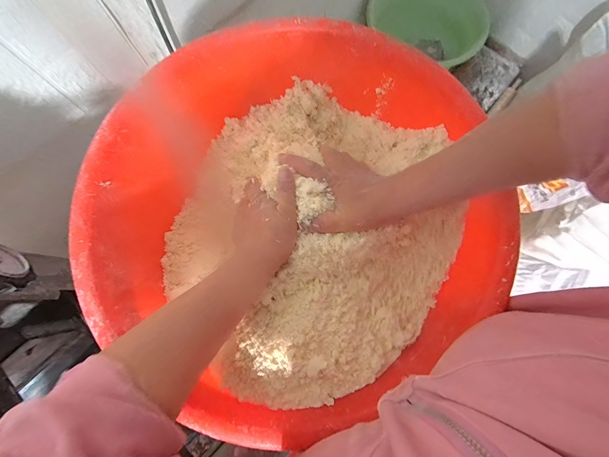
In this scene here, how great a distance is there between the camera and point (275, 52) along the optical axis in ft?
1.221

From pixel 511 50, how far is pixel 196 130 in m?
1.471

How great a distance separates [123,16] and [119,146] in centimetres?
35.3

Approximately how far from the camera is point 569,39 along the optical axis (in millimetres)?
1011

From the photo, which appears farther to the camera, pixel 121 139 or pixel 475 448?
pixel 121 139

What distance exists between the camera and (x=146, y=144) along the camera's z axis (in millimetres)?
358

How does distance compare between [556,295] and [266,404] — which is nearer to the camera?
[556,295]

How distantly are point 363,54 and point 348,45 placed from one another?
23 millimetres

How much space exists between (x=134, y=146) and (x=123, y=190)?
0.190ft

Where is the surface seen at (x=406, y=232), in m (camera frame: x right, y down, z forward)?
(0.125, 0.004, 0.326)

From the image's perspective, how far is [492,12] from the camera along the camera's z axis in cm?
111.3

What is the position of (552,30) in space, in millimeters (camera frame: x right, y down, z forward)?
(954, -760, 1025)

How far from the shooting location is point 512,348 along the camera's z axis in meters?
0.177

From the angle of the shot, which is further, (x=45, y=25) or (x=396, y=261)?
(x=45, y=25)

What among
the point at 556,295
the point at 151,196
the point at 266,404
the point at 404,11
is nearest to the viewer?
the point at 556,295

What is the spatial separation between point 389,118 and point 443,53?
1026mm

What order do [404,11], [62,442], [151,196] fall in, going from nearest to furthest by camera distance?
[62,442], [151,196], [404,11]

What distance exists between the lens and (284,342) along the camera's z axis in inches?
10.78

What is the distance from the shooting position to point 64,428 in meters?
0.141

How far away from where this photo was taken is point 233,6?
24.89 inches

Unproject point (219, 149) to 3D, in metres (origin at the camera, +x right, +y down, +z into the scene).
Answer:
(-0.142, -0.131, 0.443)

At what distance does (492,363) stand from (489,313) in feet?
0.298

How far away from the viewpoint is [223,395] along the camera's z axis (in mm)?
265
